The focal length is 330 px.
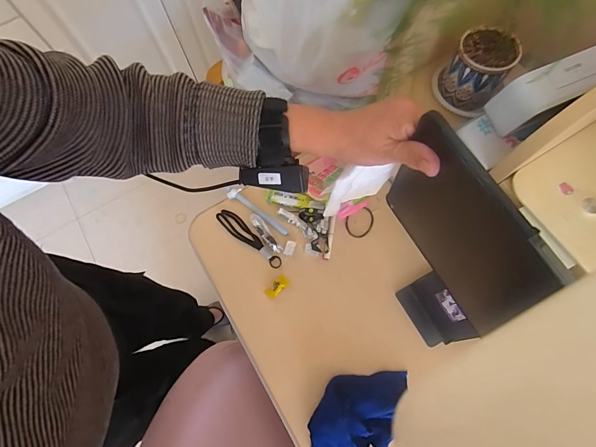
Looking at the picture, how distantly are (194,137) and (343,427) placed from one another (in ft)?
1.417

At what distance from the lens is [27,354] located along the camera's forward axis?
9.13 inches

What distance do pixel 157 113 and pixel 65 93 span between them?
6.9 centimetres

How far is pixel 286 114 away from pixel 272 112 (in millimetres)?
13

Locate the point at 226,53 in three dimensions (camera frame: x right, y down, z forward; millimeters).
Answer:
(-122, -291, 567)

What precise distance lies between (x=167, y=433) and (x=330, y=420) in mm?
225

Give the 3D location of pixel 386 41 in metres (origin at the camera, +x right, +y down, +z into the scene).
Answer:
(0.113, -0.232, 0.422)

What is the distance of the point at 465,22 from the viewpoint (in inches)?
12.78

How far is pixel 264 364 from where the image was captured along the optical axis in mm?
576

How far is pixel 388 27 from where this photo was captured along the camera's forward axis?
409mm

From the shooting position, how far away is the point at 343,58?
1.404ft

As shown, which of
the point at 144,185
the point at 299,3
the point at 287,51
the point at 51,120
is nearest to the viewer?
the point at 51,120

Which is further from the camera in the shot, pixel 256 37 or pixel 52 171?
pixel 256 37

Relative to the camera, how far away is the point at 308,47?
40.0cm

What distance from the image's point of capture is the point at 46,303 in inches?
10.02

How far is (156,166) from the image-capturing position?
33.9 centimetres

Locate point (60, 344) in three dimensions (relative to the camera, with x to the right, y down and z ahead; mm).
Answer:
(-188, 96, 261)

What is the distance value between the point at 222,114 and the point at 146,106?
0.065 meters

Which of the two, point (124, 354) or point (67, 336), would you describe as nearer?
point (67, 336)

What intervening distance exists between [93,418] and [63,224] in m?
1.403

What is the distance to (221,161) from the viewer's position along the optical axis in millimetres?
343

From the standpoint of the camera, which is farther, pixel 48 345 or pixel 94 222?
pixel 94 222

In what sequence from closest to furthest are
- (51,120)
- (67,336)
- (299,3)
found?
(51,120) < (67,336) < (299,3)
